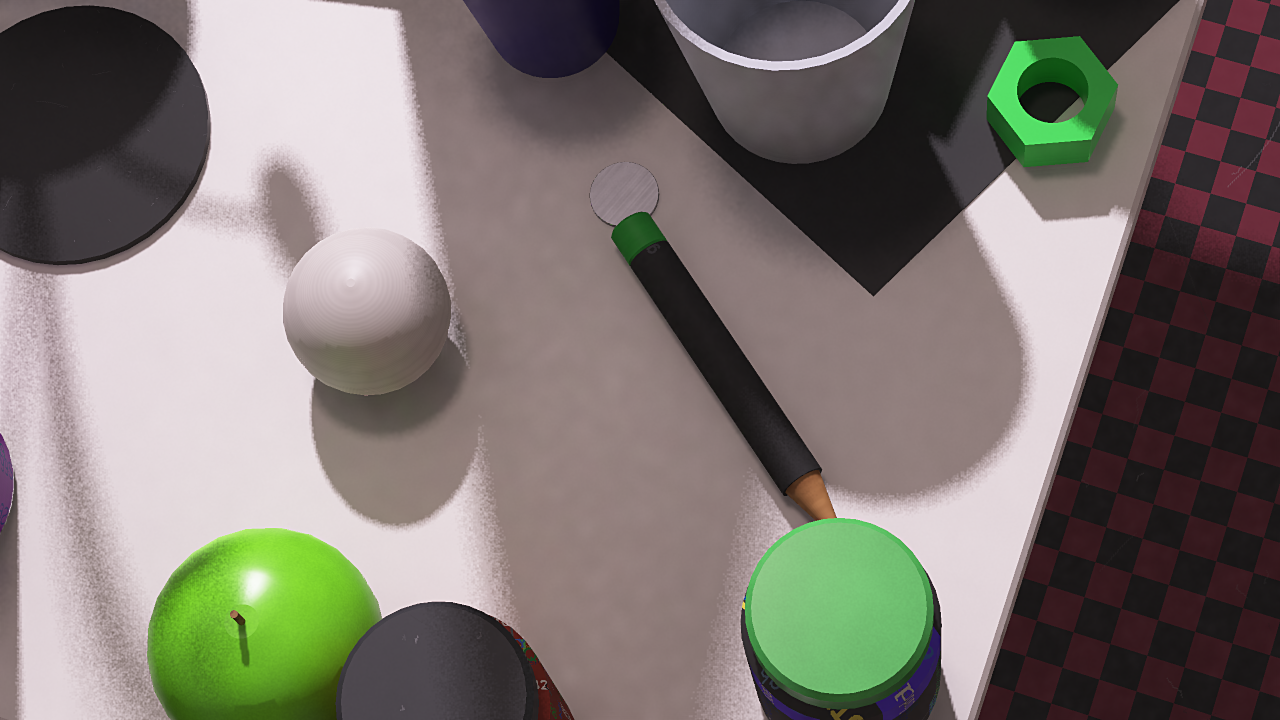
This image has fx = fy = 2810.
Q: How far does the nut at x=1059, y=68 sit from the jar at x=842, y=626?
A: about 242 mm
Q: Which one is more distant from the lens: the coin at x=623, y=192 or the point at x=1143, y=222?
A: the point at x=1143, y=222
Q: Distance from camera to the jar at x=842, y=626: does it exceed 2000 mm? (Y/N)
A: N
